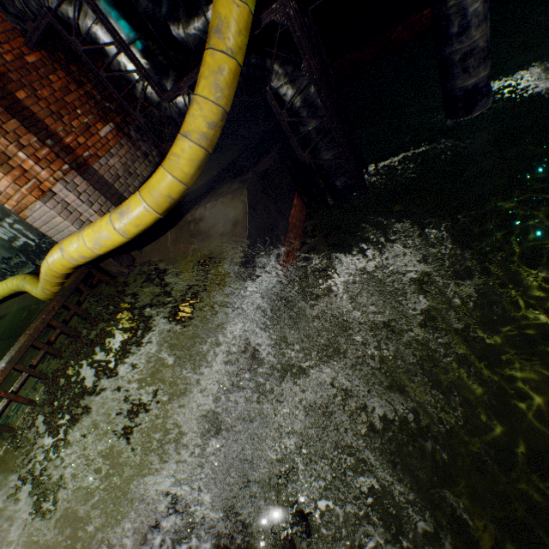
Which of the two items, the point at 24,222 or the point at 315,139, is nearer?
the point at 315,139

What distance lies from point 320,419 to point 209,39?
529 centimetres

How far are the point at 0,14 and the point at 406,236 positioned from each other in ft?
29.8

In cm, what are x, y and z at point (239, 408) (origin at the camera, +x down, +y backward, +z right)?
(144, -294, -37)

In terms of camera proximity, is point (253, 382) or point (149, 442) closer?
point (149, 442)

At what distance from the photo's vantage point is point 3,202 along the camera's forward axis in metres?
3.72

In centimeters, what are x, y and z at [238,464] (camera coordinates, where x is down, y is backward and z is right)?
(193, -278, -36)

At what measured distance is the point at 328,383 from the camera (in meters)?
4.83

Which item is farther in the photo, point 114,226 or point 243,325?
point 114,226

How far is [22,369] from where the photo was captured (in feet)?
10.8

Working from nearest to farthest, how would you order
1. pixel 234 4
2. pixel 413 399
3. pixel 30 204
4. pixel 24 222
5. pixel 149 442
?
pixel 413 399, pixel 149 442, pixel 234 4, pixel 30 204, pixel 24 222

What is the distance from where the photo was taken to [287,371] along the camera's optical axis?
319 centimetres

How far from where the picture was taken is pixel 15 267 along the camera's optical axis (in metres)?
6.78

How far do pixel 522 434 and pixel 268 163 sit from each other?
20.1ft

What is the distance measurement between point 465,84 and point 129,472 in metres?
6.25

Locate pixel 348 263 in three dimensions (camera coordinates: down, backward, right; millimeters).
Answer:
(-264, -6770, 1830)

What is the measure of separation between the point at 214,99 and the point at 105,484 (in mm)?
3734

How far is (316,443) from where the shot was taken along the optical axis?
8.38ft

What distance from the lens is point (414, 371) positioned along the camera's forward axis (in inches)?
228

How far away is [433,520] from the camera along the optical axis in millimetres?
4344

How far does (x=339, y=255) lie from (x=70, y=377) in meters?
5.27

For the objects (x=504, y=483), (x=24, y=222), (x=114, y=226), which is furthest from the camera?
(x=24, y=222)

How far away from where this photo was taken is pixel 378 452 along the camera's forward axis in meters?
5.00
